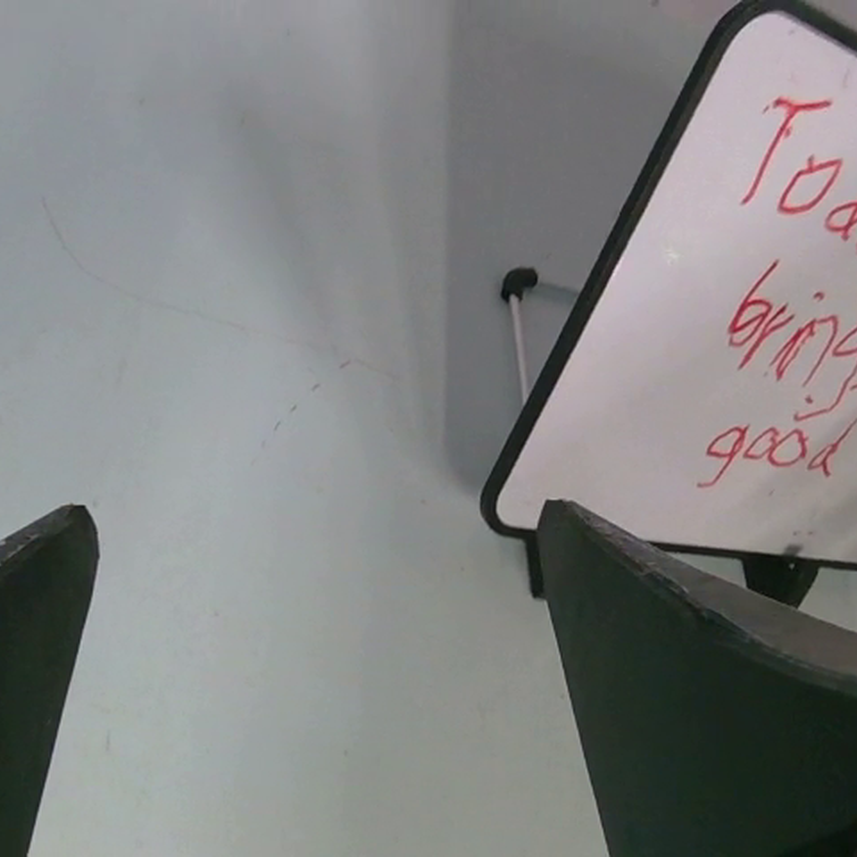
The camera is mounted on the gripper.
Q: Which direction and how far sideways to align the fingertips with the whiteboard located at [816, 340] in mm?
A: 208 millimetres to the right or so.
Q: what's the forward distance to the whiteboard located at [816, 340] from the fingertips along the gripper's pointing direction
(in mm)
A: 152 millimetres ahead.
